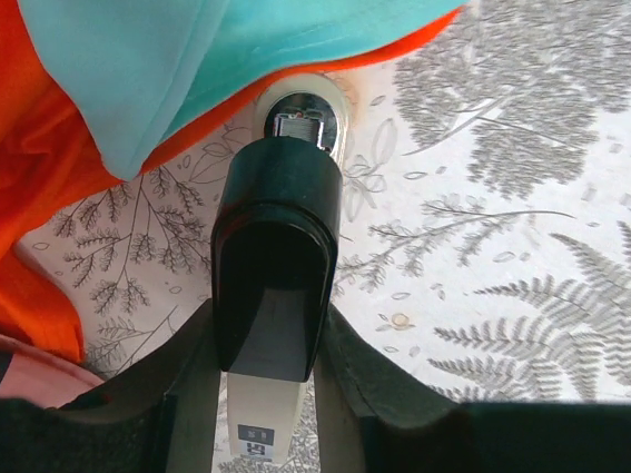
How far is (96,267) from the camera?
0.248 meters

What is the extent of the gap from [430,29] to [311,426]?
0.725 ft

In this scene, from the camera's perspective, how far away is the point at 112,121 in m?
0.175

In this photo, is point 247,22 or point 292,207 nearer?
point 292,207

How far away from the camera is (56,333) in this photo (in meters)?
0.244

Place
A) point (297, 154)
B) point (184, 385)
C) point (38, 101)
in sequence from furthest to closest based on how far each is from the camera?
point (38, 101) > point (297, 154) > point (184, 385)

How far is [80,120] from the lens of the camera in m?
0.188

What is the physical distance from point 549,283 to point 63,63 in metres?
0.226

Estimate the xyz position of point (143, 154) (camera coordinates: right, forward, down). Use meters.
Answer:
(-0.071, 0.190, -0.034)

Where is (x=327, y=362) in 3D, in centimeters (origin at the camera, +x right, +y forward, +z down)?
(0.2, 9.2, 2.4)

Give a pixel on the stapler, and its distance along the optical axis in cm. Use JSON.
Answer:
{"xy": [275, 248], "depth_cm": 9.7}

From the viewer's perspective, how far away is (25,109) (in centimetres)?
16.6

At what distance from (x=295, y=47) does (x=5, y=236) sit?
14.6 centimetres

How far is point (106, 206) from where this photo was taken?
23.3 cm

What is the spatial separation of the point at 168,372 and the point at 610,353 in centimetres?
24.5

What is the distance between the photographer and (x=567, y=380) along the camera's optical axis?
260 millimetres

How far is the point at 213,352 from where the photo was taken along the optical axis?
0.311 ft
